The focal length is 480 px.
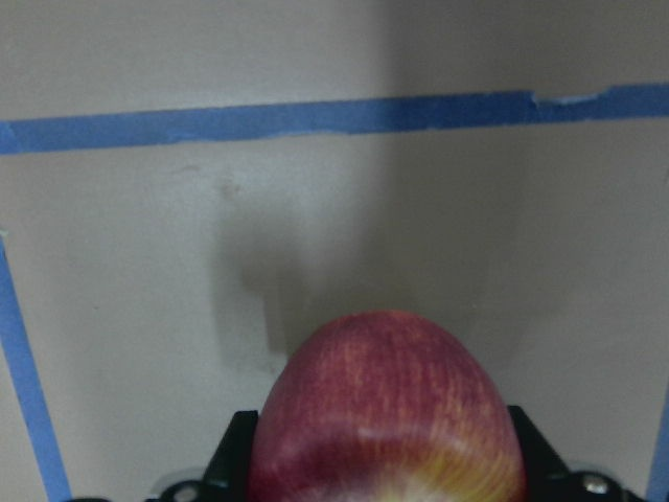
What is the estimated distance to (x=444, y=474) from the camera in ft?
0.376

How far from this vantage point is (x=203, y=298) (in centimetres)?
16.5

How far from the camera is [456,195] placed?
15.5cm

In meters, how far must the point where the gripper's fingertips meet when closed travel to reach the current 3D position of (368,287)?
0.046

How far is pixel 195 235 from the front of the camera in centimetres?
15.7

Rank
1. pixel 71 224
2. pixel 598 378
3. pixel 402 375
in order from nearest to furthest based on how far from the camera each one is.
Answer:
pixel 402 375
pixel 71 224
pixel 598 378

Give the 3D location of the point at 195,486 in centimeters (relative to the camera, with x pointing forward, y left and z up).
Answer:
(10.8, 3.2, -5.2)

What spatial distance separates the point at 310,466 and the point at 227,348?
0.065 m

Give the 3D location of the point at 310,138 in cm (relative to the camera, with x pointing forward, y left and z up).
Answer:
(14.8, 0.8, 3.5)

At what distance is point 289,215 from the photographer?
0.156 meters

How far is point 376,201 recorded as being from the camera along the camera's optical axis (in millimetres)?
155

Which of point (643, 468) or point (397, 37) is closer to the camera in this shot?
point (397, 37)

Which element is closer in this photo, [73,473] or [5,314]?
[5,314]

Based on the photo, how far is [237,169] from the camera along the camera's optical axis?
151mm

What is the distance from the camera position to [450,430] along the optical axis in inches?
4.64

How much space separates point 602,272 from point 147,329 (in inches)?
6.18

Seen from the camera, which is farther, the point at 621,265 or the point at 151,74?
the point at 621,265

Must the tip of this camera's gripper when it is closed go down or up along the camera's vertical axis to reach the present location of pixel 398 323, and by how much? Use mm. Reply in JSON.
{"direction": "up", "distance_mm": 36}

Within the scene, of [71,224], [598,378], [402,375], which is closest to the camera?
[402,375]

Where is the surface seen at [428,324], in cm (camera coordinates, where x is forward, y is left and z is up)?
(15.5, -2.9, -2.3)

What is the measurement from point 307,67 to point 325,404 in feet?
0.310

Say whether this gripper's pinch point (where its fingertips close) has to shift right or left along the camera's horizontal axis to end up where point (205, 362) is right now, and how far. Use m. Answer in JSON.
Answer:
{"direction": "left", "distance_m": 0.059}

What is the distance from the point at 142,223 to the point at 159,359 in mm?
50

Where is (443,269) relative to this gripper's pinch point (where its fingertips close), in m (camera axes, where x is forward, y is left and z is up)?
(0.003, -0.023, 0.052)

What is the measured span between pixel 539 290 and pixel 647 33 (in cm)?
8.3

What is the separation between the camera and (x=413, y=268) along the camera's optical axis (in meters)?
0.163

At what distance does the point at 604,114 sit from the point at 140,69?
13.9 cm
